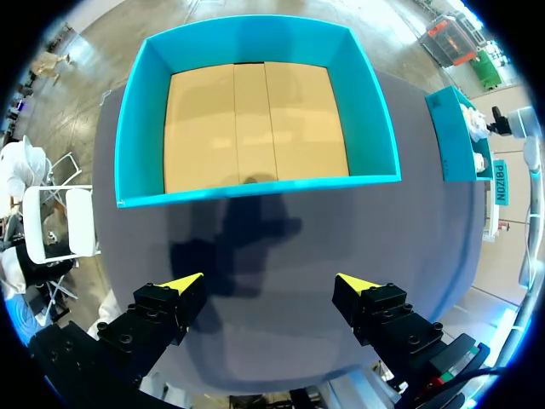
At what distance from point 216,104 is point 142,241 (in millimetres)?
311

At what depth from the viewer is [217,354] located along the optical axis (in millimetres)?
331

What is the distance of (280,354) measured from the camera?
34.7 cm

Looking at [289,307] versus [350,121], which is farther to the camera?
[289,307]

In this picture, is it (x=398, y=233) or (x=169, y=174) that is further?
(x=398, y=233)

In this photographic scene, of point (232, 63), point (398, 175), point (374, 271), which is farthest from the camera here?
point (374, 271)

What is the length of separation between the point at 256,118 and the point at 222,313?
39.9 centimetres

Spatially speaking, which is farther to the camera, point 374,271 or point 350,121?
point 374,271

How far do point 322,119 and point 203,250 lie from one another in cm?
34.1

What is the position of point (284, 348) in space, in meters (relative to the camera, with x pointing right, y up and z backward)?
(0.034, -0.344, -0.347)

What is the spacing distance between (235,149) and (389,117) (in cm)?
26.1

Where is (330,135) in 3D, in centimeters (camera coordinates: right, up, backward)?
(11.9, 14.6, -32.2)

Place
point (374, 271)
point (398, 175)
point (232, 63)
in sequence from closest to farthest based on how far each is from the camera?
point (398, 175) → point (232, 63) → point (374, 271)

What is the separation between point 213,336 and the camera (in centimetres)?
32.6

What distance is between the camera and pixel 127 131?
167 millimetres

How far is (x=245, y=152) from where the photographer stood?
308 mm

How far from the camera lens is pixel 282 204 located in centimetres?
32.4

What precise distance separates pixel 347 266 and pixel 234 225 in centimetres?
24.7

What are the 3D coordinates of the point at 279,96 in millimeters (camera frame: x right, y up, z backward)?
(17, 220, -306)

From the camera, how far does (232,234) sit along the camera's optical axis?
0.318 metres

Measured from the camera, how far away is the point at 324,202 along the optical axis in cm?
33.3

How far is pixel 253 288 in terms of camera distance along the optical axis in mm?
328

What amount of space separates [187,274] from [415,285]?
62.1cm
